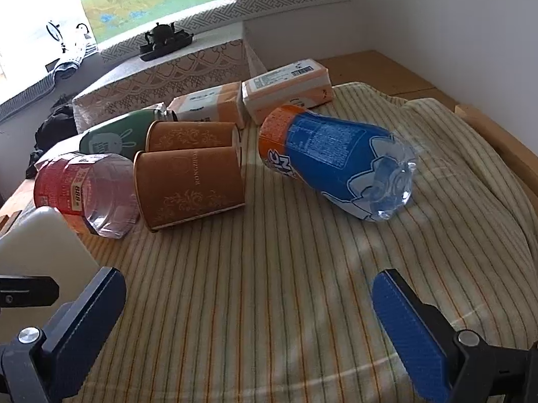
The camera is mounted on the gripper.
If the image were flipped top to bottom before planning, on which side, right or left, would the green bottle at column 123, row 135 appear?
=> left
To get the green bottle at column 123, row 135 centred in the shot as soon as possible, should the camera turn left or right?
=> left
